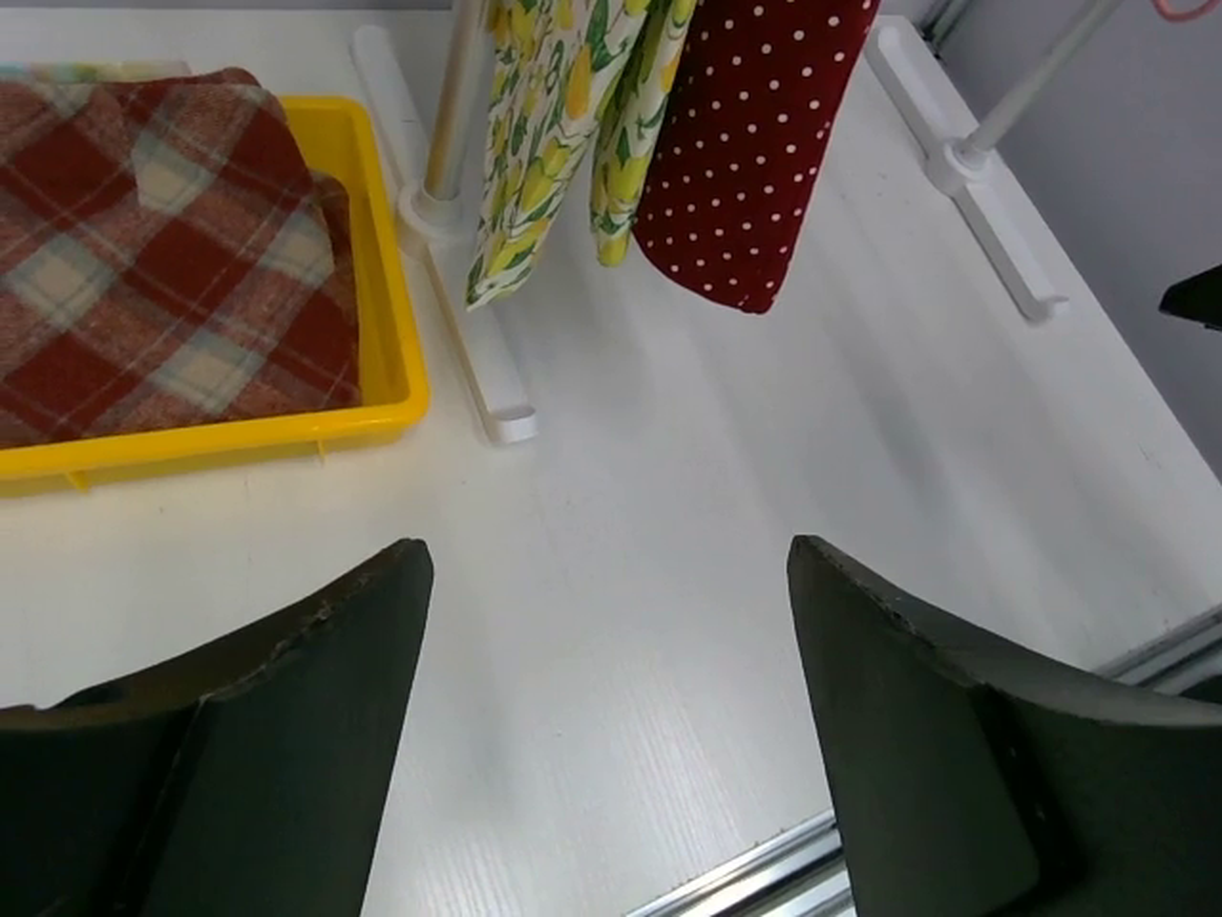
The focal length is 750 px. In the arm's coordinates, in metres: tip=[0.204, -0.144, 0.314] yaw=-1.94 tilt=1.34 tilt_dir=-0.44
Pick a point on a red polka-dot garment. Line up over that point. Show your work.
Red polka-dot garment: at (766, 67)
Going straight down, the gripper lands at: (466, 712)
Error right in the image ≈ 0.070 m
Error up in the image ≈ 0.200 m
Image right, in the arm's axes = (cos(yaw), sin(yaw)) = (cos(-1.94), sin(-1.94)) = (-0.361, -0.933)
Image up, in the arm's axes = (-sin(yaw), cos(yaw)) = (0.933, -0.361)
Move = error right × image right + error up × image up = 0.070 × (-0.361, -0.933) + 0.200 × (0.933, -0.361) = (0.161, -0.138) m
Target = tip + move = (0.204, -0.144) + (0.161, -0.138) = (0.365, -0.282) m
Length of the move = √(0.161² + (-0.138)²) = 0.212 m
Already lined up (within 0.02 m)? 0.212 ≥ 0.02, so no
